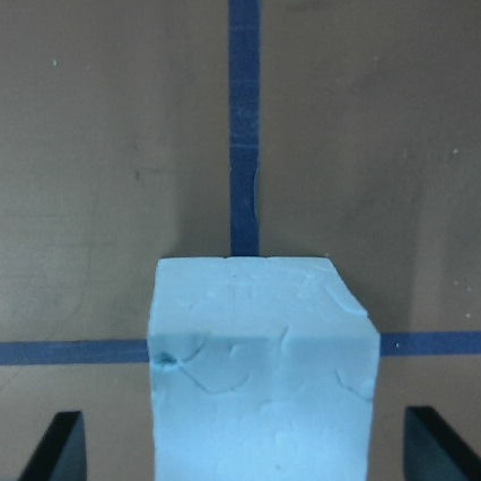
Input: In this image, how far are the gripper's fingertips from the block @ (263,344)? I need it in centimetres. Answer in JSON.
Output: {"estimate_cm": 3.9}
